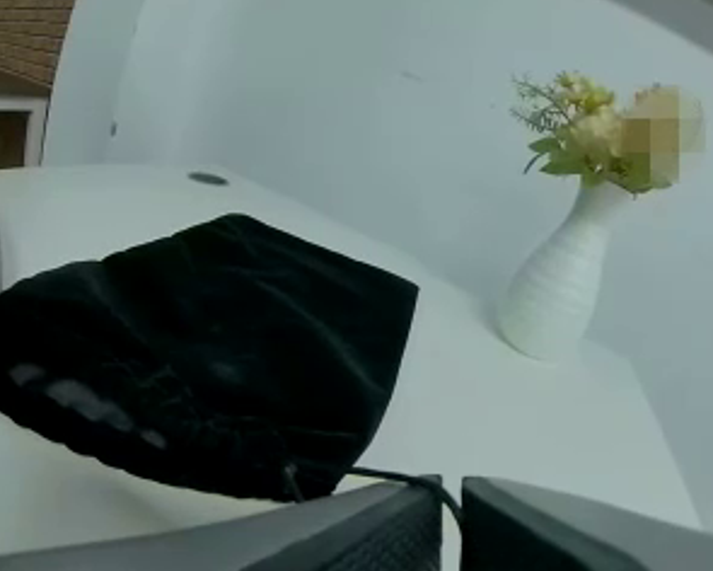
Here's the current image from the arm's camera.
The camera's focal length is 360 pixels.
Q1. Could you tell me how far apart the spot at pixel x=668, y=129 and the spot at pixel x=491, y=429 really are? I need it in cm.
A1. 30.6 cm

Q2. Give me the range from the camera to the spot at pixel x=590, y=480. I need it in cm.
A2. 20.3 cm

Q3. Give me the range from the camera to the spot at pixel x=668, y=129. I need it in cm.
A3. 23.2 cm

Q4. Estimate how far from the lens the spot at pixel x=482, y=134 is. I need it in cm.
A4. 62.6 cm

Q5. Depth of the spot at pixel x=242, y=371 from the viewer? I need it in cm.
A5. 21.8 cm

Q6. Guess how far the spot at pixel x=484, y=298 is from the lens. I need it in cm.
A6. 48.6 cm

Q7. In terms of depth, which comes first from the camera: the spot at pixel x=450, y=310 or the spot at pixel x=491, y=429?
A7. the spot at pixel x=491, y=429

